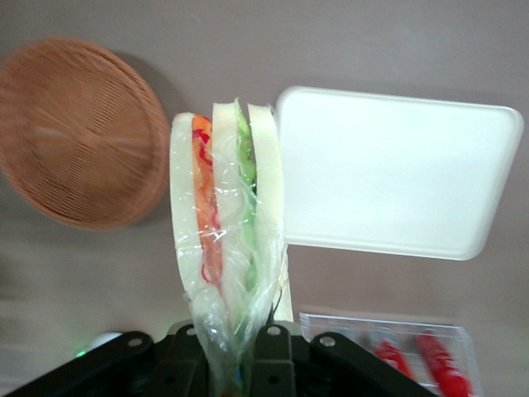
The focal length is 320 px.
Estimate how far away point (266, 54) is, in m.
0.489
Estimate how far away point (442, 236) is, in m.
0.567
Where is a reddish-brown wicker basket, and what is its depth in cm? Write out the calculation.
Location: (74, 131)
Edges: (84, 41), (84, 227)
Size in pixels = 227 - 41 = 186 px
Physical size ~ 28.9 cm
Distance = focal length * physical size / size in pixels = 320 * 28.9 / 186 = 49.7 cm
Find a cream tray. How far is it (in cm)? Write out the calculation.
Location: (393, 174)
Edges: (386, 253), (402, 98)
Size in pixels = sqrt((402 - 386)**2 + (253 - 98)**2) = 156 px
Physical size ~ 26.9 cm
Distance = focal length * physical size / size in pixels = 320 * 26.9 / 156 = 55.2 cm
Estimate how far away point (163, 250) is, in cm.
60.9
